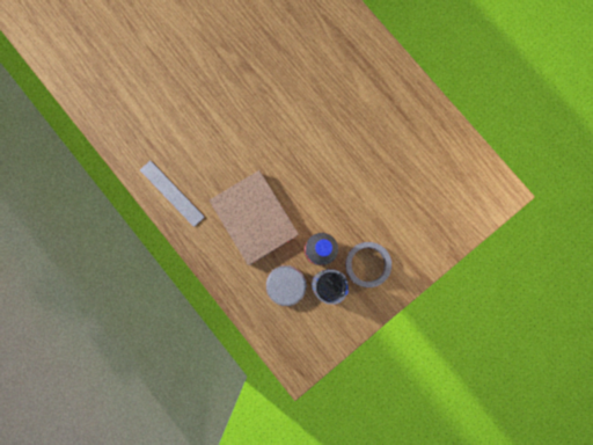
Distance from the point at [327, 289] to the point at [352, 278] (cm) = 6.1 cm
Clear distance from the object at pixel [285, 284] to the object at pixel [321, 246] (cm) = 3.0 cm
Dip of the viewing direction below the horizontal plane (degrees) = 84°
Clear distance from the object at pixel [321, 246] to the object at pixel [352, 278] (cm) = 3.1 cm
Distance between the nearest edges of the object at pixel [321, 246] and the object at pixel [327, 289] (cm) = 1.2 cm
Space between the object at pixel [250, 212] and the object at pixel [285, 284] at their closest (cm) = 3.6 cm
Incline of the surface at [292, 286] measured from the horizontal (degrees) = 0°
